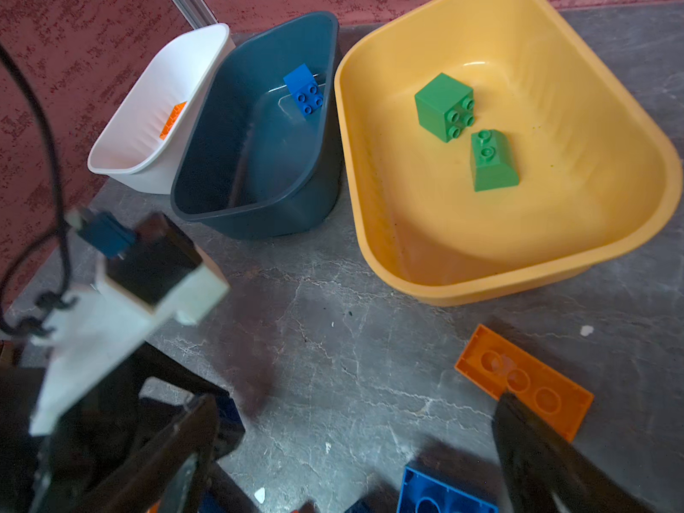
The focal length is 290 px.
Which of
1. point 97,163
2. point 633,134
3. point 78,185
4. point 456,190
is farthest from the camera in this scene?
point 78,185

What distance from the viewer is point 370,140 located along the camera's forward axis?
0.284m

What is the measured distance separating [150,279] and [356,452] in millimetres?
163

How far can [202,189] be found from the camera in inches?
12.33

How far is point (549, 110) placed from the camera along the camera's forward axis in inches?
8.43

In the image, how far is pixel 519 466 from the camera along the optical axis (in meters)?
0.080

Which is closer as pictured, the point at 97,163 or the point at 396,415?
the point at 396,415

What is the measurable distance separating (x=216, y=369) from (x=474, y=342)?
21.9cm

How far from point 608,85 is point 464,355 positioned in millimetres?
168

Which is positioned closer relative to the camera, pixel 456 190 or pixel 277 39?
pixel 456 190

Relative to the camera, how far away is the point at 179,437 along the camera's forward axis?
82 mm

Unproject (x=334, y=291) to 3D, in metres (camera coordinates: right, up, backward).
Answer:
(-0.007, -0.028, -0.250)

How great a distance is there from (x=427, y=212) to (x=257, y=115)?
0.911 ft

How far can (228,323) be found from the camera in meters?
0.281

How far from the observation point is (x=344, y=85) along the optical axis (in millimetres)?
257

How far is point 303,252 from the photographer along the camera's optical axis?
0.279 metres

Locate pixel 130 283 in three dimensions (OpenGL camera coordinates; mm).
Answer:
(-92, -11, -128)

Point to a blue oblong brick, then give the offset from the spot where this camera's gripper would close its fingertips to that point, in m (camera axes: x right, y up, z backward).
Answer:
(438, 493), offset (0.051, -0.072, -0.062)
